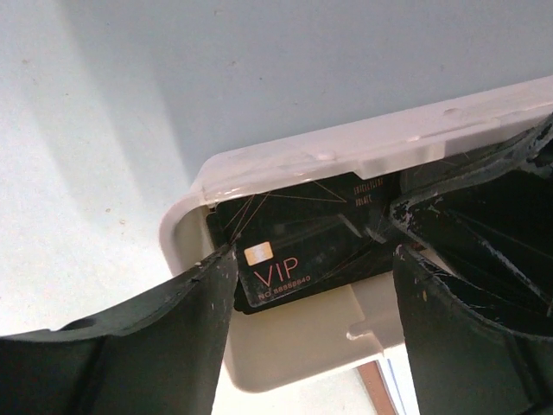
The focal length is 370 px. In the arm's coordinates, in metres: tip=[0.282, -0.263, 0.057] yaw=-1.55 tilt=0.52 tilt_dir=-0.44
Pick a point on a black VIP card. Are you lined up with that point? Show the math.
Black VIP card: at (293, 245)
Spot straight below the gripper: (301, 232)
Gap right in the picture ≈ -0.004 m
Gap up in the picture ≈ -0.006 m
Picture right, in the arm's axes = (cos(yaw), sin(yaw)) = (cos(-1.55), sin(-1.55)) = (0.021, -1.000)
Picture up, in the arm's axes = (-sin(yaw), cos(yaw)) = (1.000, 0.021)
Move = gap right × picture right + gap up × picture up = -0.004 × (0.021, -1.000) + (-0.006) × (1.000, 0.021) = (-0.006, 0.004) m
Goal = tip + move = (0.282, -0.263) + (-0.006, 0.004) = (0.276, -0.259) m
Length of the move = √((-0.006)² + 0.004²) = 0.007 m
Lined up (within 0.02 m)? 0.007 < 0.02, so yes
